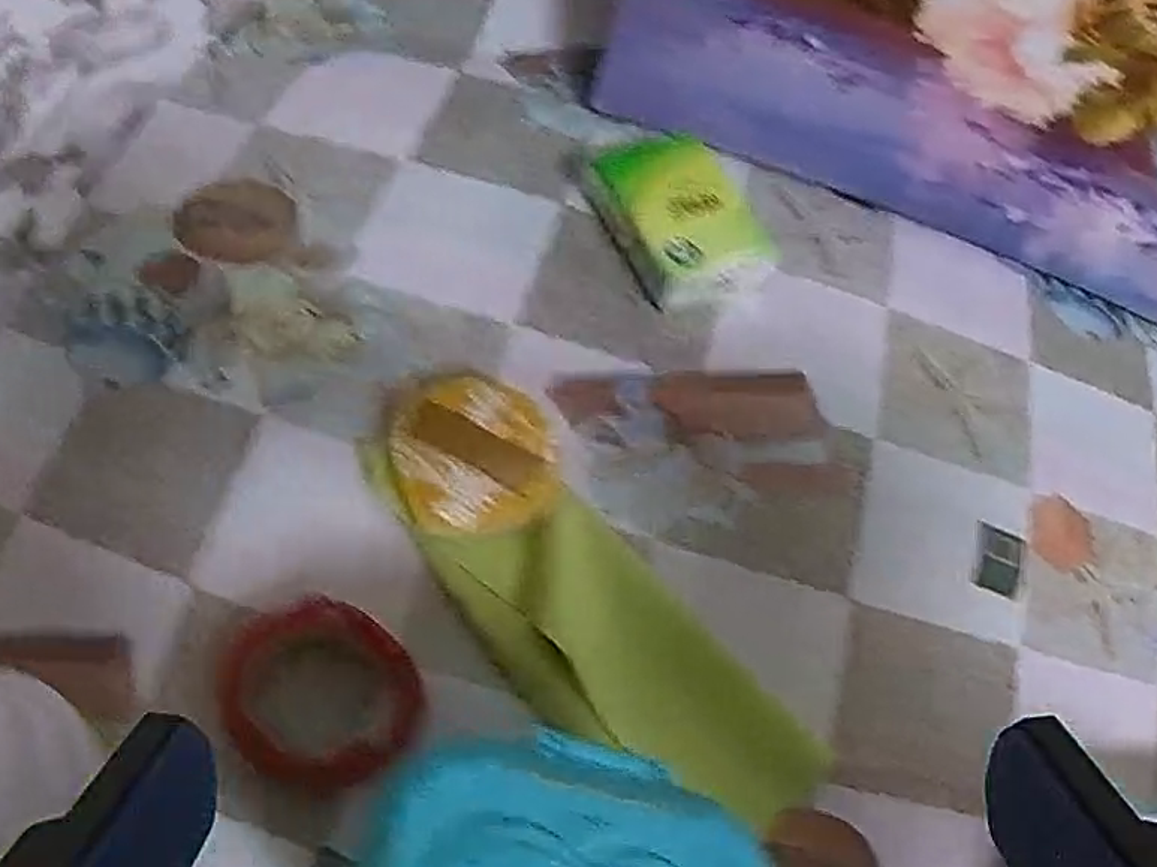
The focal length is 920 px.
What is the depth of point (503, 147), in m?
0.355
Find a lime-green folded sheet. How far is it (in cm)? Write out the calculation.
Pixel: (630, 632)
Opposite edges: (491, 537), (770, 819)
Size in the image = sqrt((770 - 491)**2 + (819 - 537)**2) = 397 px
Actual size ~ 11.8 cm
Distance = focal length * actual size / size in the image = 920 * 11.8 / 397 = 27.3 cm
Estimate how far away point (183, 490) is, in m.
0.270
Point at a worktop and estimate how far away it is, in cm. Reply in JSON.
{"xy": [960, 408], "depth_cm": 32.9}
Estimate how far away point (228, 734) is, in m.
0.240
